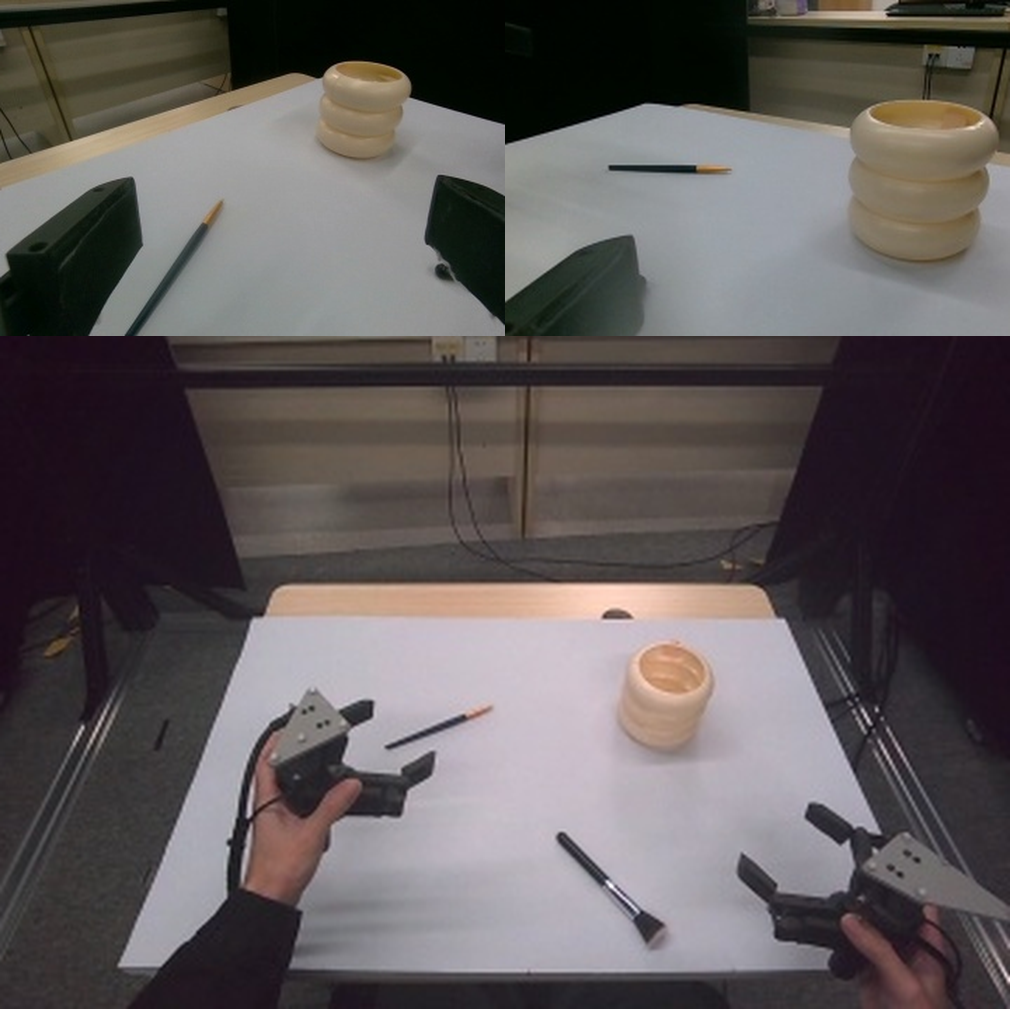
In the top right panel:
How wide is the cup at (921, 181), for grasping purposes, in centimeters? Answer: About 9.7 centimeters, judging by the image.
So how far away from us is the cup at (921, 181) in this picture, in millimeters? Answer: It's about 266 millimeters away.
